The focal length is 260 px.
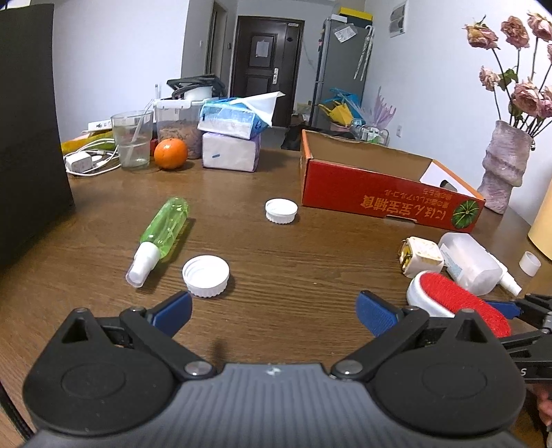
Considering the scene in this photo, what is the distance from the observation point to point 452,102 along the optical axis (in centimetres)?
100.0

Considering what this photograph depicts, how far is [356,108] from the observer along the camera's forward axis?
2102 mm

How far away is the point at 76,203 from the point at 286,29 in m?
4.681

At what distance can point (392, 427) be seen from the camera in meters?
0.037

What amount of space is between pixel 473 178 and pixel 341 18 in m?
2.451

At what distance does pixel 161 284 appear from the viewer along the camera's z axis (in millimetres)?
215

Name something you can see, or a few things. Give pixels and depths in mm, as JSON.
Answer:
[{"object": "white bottle cap", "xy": [205, 275], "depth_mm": 212}, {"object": "table", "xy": [293, 248], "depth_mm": 282}]

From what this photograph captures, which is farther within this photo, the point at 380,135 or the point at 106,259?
the point at 380,135

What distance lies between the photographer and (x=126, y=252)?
0.794 ft

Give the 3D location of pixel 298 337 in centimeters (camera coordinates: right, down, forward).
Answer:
(1.8, 8.4, 18.7)

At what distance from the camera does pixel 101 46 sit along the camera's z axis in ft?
5.962

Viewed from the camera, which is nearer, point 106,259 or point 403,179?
point 106,259

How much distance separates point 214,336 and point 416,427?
168 millimetres

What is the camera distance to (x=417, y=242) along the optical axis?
26.3 cm

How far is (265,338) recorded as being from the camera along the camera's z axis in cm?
18.4

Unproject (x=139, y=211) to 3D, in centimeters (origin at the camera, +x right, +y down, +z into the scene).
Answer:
(-18.0, -2.4, 31.1)

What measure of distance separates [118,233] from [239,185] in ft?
0.668

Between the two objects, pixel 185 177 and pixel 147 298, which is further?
pixel 185 177
